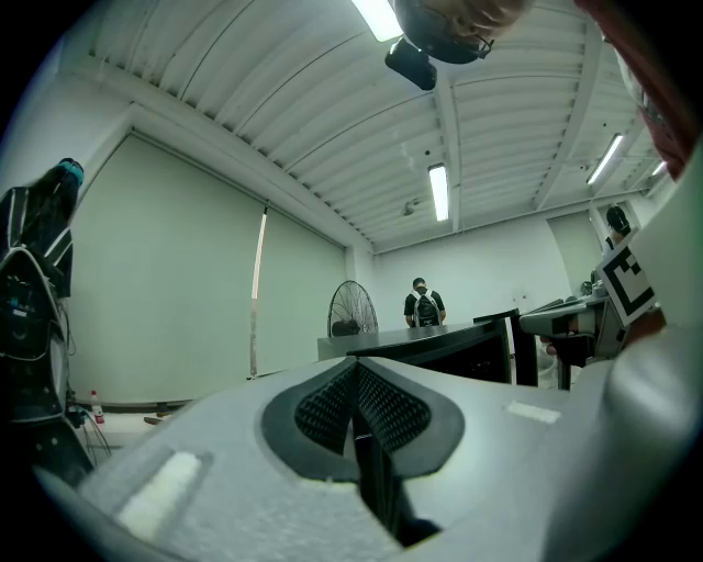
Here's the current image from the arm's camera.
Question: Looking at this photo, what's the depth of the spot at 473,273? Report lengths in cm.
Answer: 294.6

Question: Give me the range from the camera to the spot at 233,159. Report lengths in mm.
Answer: 1214

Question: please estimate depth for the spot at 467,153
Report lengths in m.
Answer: 1.539

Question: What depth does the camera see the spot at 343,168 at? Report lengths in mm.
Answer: 1856

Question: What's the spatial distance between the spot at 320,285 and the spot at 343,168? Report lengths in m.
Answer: 1.656

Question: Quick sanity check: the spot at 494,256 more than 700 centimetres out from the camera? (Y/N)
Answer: N

